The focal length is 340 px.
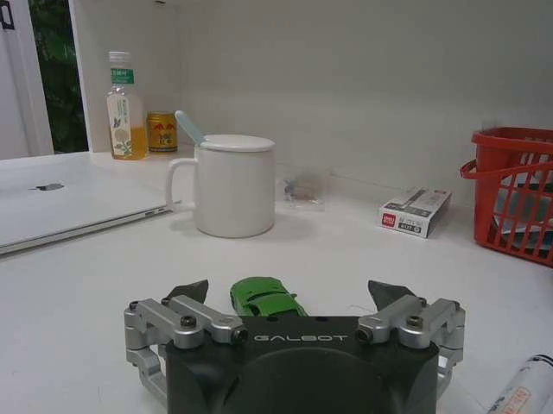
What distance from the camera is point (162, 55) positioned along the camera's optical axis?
2.656 feet

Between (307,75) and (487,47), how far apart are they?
28.8 centimetres

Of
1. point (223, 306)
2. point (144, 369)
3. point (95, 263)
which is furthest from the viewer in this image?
point (95, 263)

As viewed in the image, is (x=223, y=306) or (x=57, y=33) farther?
(x=57, y=33)

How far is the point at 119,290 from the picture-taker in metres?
0.257

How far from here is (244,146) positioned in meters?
0.329

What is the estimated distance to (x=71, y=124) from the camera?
6.846 feet

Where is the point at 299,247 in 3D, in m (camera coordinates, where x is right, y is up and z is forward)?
(0.027, -0.039, 0.339)

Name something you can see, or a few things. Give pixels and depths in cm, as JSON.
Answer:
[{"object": "laptop", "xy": [70, 198], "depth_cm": 41.1}, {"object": "car", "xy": [265, 298], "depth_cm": 20.9}, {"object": "white mug", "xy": [232, 185], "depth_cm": 33.5}]

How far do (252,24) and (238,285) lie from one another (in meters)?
0.614

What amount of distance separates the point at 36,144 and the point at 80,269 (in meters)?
2.008

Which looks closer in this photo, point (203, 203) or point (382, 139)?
point (203, 203)

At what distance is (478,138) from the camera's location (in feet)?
1.078

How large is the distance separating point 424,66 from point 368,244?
31.0cm

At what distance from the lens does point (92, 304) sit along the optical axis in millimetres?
240

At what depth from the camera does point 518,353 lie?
210 millimetres

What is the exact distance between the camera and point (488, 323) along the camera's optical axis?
0.774ft

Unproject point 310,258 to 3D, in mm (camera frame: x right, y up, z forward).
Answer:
(36, -46, 319)
